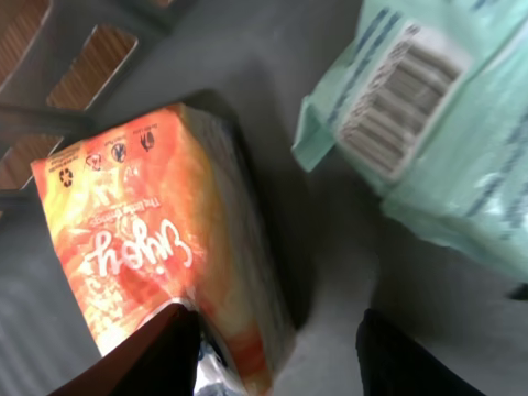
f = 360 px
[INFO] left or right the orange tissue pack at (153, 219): left
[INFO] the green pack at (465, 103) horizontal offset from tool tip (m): 0.04 to the right
